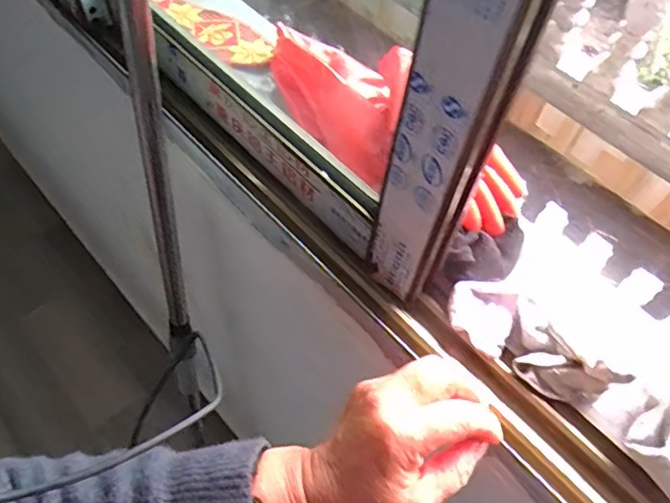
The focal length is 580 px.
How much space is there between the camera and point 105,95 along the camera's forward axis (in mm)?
1254

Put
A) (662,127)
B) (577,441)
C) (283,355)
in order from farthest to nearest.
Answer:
(662,127) → (283,355) → (577,441)

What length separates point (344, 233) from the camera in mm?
489

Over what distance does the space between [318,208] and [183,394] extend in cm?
43.8

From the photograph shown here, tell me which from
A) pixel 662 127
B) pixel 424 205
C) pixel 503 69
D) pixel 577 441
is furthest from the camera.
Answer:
pixel 662 127

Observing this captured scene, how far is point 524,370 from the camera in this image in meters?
0.434

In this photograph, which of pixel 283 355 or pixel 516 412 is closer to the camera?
pixel 516 412

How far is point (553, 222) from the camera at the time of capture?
50.2 cm

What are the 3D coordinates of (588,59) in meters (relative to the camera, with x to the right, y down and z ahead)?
(0.773, -0.587, 1.797)

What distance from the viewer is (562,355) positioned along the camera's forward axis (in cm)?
43.0

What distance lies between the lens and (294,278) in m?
0.753

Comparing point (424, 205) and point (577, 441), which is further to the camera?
point (577, 441)

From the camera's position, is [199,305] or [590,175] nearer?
[199,305]

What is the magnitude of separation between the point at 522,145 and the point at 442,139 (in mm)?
1747

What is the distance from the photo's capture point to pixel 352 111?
0.515 metres

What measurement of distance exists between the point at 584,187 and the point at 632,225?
0.184 metres

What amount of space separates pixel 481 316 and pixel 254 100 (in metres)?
0.254

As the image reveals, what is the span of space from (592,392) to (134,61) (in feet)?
1.410

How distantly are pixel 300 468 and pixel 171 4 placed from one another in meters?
0.593

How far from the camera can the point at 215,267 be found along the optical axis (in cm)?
69.9

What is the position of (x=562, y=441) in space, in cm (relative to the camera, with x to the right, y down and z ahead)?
(17.3, 14.4, 44.3)

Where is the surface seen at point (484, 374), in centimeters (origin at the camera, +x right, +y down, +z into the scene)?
(11.8, 9.7, 45.8)

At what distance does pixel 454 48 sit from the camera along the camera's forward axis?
0.955 feet
